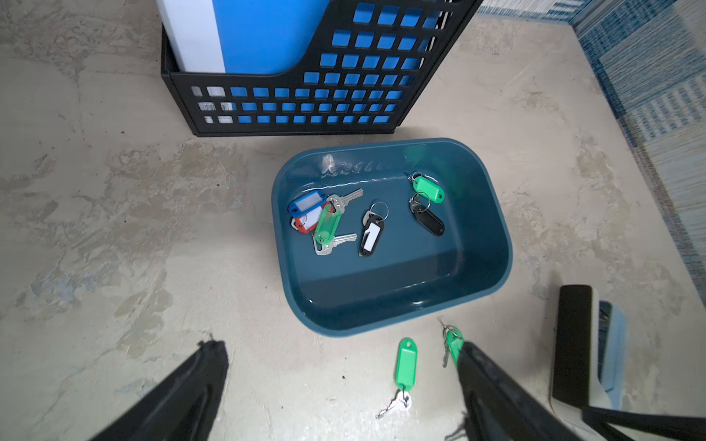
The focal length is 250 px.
If I nudge the green key fob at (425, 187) horizontally to increase its separation from the gripper, does it move right or left?
Right

If I slice the image with a vertical cut through the gripper, which piece, left or right, would not contain the green key fob?
Left

